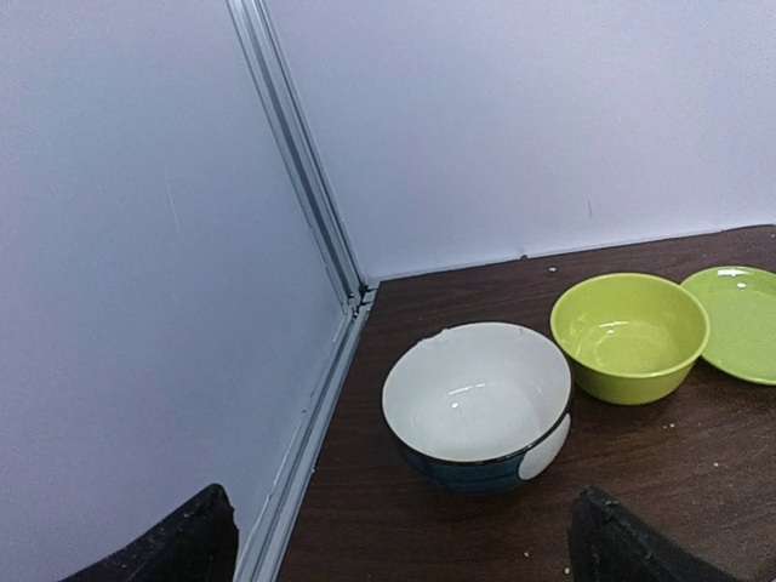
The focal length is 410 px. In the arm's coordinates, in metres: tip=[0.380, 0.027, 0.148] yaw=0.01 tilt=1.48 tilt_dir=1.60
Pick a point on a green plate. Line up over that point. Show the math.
Green plate: at (736, 296)
Going straight down, the gripper lands: below the picture
Error right in the picture: about 0.281 m
Error up in the picture: about 0.195 m
Picture right, in the arm's axes = (cos(yaw), sin(yaw)) = (cos(0.01), sin(0.01)) = (1.000, 0.010)
Picture up, in the arm's axes = (-sin(yaw), cos(yaw)) = (-0.010, 1.000)
Move = error right * picture right + error up * picture up = 0.281 * (1.000, 0.010) + 0.195 * (-0.010, 1.000) = (0.279, 0.198) m
New position = tip + move = (0.380, 0.027) + (0.279, 0.198) = (0.659, 0.225) m
Distance to move = sqrt(0.279^2 + 0.198^2) = 0.342 m
Already lined up (within 0.02 m)? 0.342 >= 0.02, so no
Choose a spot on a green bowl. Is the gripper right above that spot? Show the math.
Green bowl: at (632, 330)
Going straight down, the gripper lands: below the picture
Error right in the picture: about 0.158 m
Error up in the picture: about 0.183 m
Picture right, in the arm's axes = (cos(yaw), sin(yaw)) = (cos(0.01), sin(0.01)) = (1.000, 0.010)
Picture up, in the arm's axes = (-sin(yaw), cos(yaw)) = (-0.010, 1.000)
Move = error right * picture right + error up * picture up = 0.158 * (1.000, 0.010) + 0.183 * (-0.010, 1.000) = (0.156, 0.185) m
New position = tip + move = (0.380, 0.027) + (0.156, 0.185) = (0.536, 0.212) m
Distance to move = sqrt(0.156^2 + 0.185^2) = 0.242 m
Lined up (within 0.02 m)? 0.242 >= 0.02, so no
